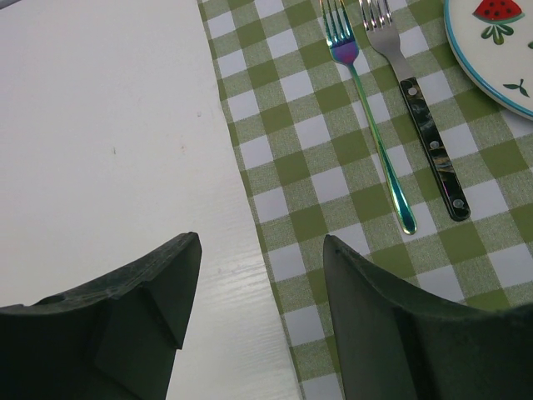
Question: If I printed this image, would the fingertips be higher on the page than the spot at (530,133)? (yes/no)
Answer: no

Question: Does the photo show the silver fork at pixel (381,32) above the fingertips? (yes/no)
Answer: yes

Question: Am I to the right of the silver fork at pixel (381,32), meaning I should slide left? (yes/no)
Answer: no

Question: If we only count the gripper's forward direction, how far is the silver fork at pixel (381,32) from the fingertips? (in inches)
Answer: 8.2 inches

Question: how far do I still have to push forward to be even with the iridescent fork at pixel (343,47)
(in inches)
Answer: 8.0 inches

